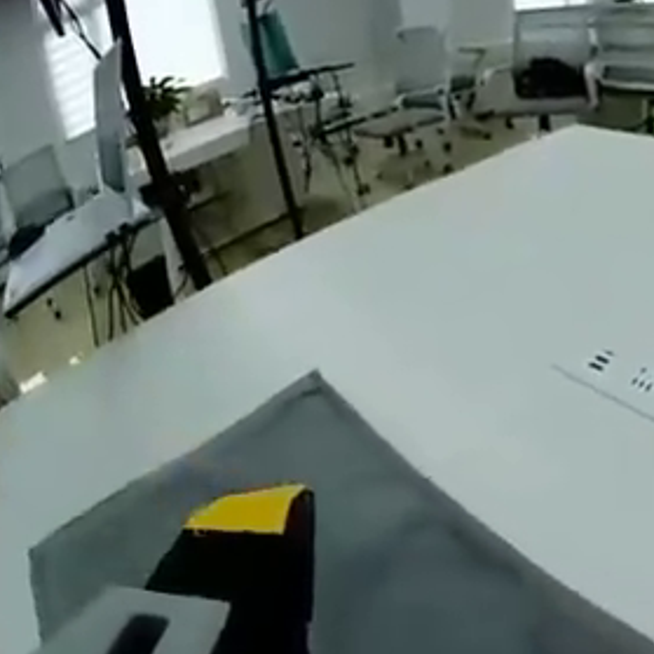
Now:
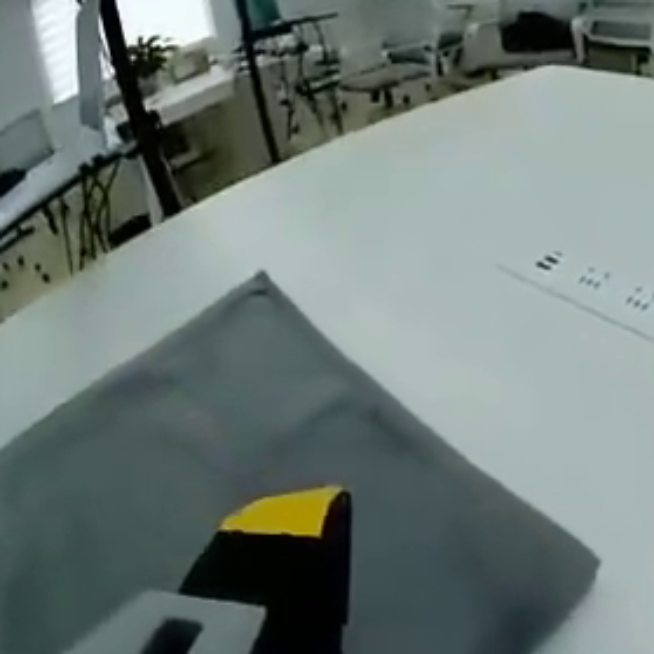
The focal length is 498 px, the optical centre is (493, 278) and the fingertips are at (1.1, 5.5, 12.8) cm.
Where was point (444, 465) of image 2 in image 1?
[524, 579]
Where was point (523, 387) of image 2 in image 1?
[587, 496]
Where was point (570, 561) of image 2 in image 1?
out of view
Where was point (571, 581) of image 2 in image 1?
out of view
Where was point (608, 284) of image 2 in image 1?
out of view
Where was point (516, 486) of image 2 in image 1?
[587, 594]
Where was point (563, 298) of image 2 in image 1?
[615, 401]
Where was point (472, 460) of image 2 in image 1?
[546, 571]
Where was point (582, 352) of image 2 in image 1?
[638, 458]
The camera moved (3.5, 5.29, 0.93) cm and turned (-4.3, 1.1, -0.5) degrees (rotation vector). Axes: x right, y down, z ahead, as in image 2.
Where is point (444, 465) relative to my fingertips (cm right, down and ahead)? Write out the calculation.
Match in image 1: (524, 579)
Lens distortion: too large to triangulate
Estimated depth ~ 25.8 cm
Right of the camera ~ -2.7 cm
Down from the camera ~ 10.2 cm
From the fingertips = (right, down, depth) - fingertips = (-2.7, 10.2, 25.8) - (1.1, 5.5, 12.8) = (-3.8, 4.7, 13.0) cm
If I closed now, would that point be between the fingertips? no
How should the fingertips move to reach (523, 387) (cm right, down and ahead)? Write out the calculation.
Match in image 1: (587, 496)
Lens distortion: too large to triangulate
Estimated depth ~ 29.8 cm
Right of the camera ~ 1.8 cm
Down from the camera ~ 6.7 cm
From the fingertips = (right, down, depth) - fingertips = (1.8, 6.7, 29.8) - (1.1, 5.5, 12.8) = (0.7, 1.2, 17.0) cm
If I closed now, would that point be between the fingertips? no
